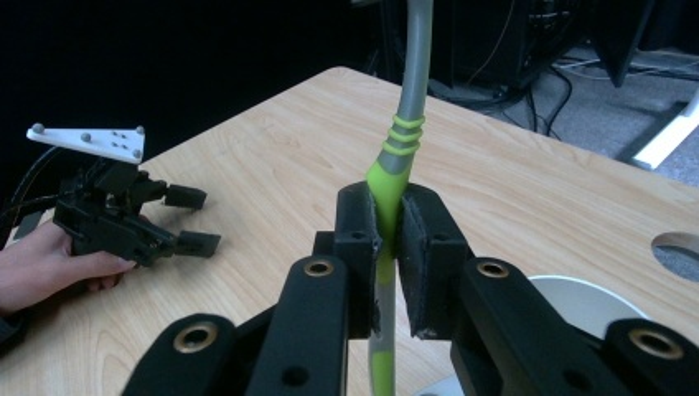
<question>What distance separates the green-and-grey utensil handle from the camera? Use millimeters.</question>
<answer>90 millimetres, roughly.</answer>
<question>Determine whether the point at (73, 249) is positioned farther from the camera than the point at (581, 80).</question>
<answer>no</answer>
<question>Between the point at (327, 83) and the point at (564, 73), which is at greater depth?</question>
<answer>That's the point at (564, 73).</answer>
